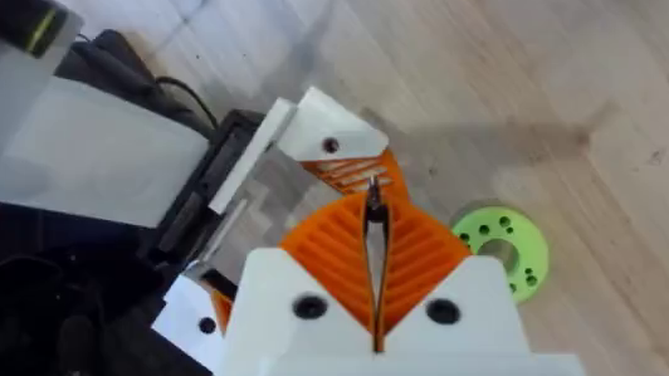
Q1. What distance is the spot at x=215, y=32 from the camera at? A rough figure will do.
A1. 0.45m

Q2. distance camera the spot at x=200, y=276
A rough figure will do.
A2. 0.29m

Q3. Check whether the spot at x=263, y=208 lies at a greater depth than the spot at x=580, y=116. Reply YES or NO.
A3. YES

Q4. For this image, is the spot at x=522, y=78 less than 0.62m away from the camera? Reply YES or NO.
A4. YES

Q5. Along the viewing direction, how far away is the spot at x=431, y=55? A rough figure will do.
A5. 0.41m

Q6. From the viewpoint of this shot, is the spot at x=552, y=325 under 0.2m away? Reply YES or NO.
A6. NO

